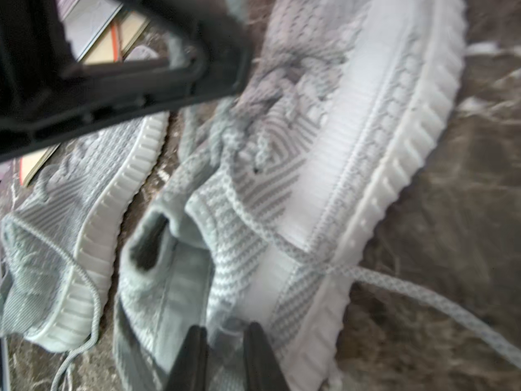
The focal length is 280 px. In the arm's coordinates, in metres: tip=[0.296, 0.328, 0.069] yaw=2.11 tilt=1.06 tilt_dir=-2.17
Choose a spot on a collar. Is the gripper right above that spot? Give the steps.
Collar: pixel (225, 242)
Going straight down, the gripper lands at: (221, 341)
Gap right in the picture ≈ 0.009 m
Gap up in the picture ≈ 0.028 m
Picture right, in the arm's axes = (cos(yaw), sin(yaw)) = (cos(2.11), sin(2.11)) = (-0.513, 0.858)
Picture up, in the arm's axes = (-sin(yaw), cos(yaw)) = (-0.858, -0.513)
Move = gap right * picture right + gap up * picture up = 0.009 * (-0.513, 0.858) + 0.028 * (-0.858, -0.513) = (-0.029, -0.007) m
Target = tip + move = (0.296, 0.328) + (-0.029, -0.007) = (0.267, 0.321) m
Length of the move = sqrt((-0.029)^2 + (-0.007)^2) = 0.030 m
Lined up (within 0.02 m)? 0.030 >= 0.02, so no
